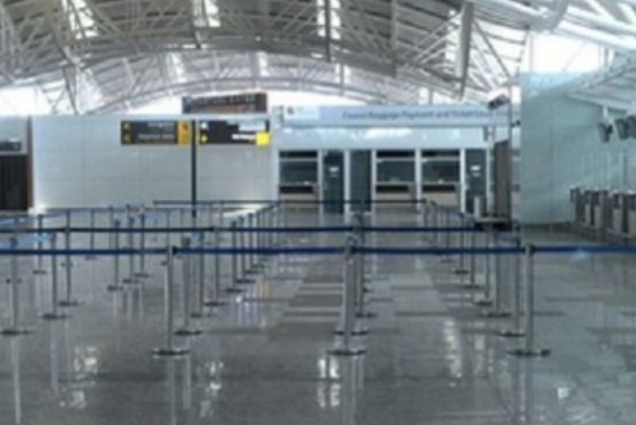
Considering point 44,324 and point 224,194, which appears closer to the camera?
point 44,324

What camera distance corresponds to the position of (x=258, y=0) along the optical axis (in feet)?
230

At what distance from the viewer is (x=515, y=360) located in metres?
12.9

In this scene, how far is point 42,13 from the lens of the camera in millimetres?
68818

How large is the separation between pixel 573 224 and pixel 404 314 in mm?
23720

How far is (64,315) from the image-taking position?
17.0 meters

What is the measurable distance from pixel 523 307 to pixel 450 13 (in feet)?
142

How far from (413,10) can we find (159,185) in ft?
52.1

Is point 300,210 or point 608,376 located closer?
point 608,376

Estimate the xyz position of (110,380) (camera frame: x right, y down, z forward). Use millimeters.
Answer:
(-1483, 1205, 11664)

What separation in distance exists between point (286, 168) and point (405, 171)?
3825 millimetres

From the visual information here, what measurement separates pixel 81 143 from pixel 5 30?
18.5 m

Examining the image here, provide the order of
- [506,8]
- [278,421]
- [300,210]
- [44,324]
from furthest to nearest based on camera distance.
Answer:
[300,210] > [506,8] > [44,324] > [278,421]

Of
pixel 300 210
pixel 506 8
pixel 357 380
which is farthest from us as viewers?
pixel 300 210

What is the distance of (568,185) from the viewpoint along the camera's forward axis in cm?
4097

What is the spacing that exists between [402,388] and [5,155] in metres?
44.8

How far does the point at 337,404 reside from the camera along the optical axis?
34.1ft

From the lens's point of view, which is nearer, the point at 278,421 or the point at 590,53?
the point at 278,421

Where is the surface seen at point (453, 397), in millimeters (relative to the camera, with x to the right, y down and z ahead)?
(895, 1221, 10702)

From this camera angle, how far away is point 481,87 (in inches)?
2936

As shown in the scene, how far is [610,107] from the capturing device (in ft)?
130

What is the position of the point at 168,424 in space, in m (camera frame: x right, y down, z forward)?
(-0.88, 1.25, 9.60)

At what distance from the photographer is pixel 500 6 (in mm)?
38258
